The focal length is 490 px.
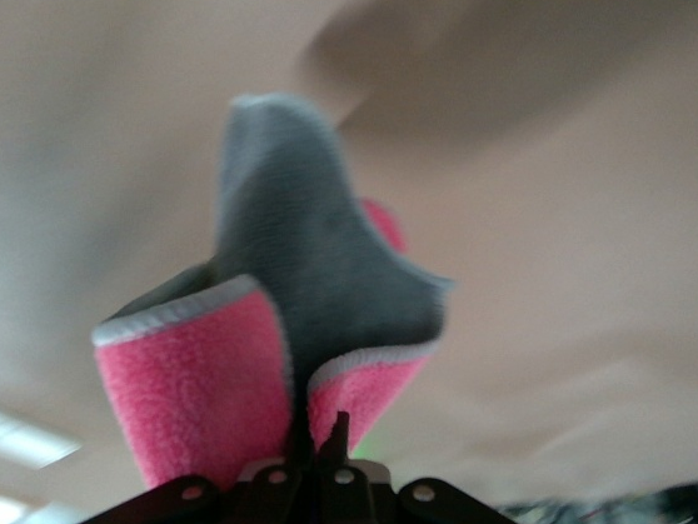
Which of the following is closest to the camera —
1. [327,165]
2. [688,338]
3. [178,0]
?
[327,165]

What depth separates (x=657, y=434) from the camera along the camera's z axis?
57.8cm

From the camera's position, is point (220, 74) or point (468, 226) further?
point (468, 226)

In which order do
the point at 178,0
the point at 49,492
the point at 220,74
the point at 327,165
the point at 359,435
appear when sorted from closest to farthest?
1. the point at 359,435
2. the point at 327,165
3. the point at 178,0
4. the point at 220,74
5. the point at 49,492

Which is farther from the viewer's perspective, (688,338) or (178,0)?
(688,338)

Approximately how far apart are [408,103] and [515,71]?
6.7cm

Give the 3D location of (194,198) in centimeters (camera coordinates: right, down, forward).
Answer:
(-12.3, -5.1, 38.7)

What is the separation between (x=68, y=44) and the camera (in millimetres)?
307

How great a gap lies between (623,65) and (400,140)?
139 millimetres

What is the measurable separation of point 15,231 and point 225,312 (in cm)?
40.1

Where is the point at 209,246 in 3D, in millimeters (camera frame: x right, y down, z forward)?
(-122, -13, 427)

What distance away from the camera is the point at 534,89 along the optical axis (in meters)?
0.29

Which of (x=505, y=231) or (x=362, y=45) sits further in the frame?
(x=505, y=231)

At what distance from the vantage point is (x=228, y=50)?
11.74 inches

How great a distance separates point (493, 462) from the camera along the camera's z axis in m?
0.68

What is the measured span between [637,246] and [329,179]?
29.4 centimetres

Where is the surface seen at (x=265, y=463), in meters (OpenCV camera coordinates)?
(-0.023, 0.056, 0.134)

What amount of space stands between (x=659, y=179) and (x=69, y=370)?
67.7cm

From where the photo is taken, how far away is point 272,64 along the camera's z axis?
0.30 metres

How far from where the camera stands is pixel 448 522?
0.323 feet

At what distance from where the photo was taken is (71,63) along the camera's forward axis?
316 mm

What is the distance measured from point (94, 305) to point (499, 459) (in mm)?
558

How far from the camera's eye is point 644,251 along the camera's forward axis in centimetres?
37.6
